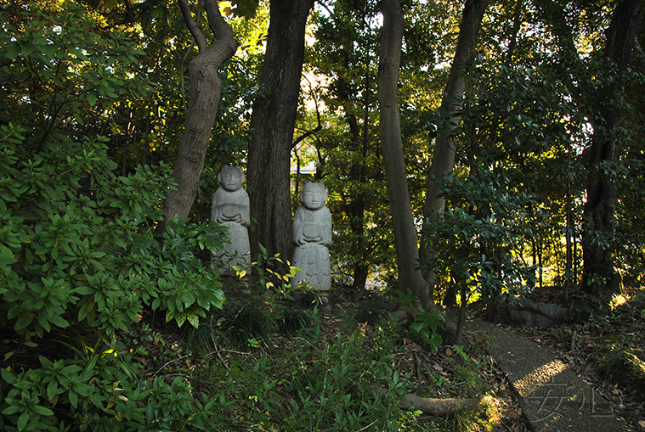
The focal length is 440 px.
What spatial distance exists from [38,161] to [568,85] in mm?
5637

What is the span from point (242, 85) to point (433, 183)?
9.01 feet

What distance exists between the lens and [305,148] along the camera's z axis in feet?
34.8

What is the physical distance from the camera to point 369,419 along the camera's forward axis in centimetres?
276

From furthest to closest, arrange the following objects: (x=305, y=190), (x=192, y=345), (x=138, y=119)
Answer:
(x=138, y=119) > (x=305, y=190) > (x=192, y=345)

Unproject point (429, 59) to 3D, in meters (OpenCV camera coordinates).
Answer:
(1.77, -2.59, 7.23)

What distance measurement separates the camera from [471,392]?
3.80 meters

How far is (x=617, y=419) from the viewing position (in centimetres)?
369

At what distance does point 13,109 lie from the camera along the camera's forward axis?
269 centimetres

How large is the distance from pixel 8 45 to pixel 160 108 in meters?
4.04

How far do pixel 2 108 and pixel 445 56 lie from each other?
8.79 meters

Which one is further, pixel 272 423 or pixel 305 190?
pixel 305 190

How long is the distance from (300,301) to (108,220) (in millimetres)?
2597

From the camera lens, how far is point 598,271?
5837 mm

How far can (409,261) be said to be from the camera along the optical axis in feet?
16.2

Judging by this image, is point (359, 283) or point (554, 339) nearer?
point (554, 339)

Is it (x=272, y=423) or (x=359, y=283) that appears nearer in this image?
(x=272, y=423)

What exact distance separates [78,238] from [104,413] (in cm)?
110

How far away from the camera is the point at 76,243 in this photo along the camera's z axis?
6.98 ft

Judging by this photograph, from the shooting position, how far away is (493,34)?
7.02 meters

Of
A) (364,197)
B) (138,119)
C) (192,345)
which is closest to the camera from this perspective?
(192,345)

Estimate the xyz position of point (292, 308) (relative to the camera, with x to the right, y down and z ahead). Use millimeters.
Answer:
(-308, 961, 4504)

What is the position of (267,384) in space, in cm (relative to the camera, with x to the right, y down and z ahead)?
(-34, 103, 264)
